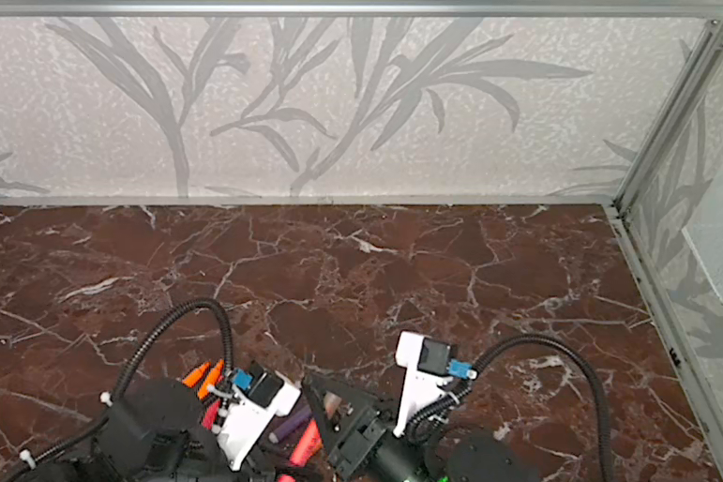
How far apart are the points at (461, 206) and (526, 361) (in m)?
0.329
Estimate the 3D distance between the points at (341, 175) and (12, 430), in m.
0.686
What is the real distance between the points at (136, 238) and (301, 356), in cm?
36.9
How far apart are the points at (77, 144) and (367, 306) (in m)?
0.564
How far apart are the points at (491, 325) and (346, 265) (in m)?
0.249
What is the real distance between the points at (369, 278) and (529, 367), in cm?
28.0
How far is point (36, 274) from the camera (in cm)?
113.8
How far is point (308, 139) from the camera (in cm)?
118.7
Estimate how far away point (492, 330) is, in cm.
106.9
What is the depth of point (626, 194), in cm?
125.2
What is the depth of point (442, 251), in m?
1.174
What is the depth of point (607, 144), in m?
1.197
